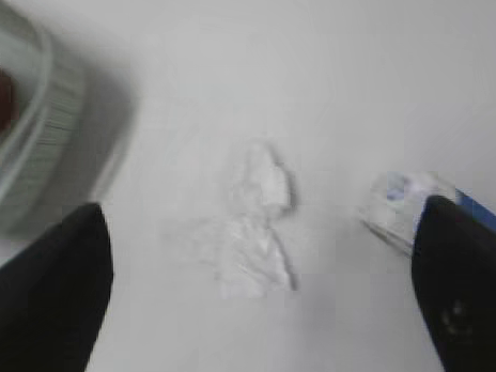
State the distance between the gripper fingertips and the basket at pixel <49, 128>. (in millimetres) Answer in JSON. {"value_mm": 247}
